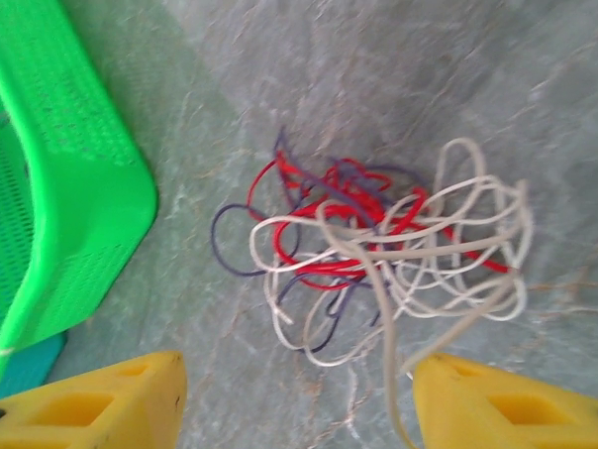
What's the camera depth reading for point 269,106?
Estimated at 22.9 centimeters.
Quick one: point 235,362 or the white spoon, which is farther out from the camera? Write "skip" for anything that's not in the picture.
skip
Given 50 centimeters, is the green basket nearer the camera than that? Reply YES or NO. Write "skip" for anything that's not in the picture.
YES.
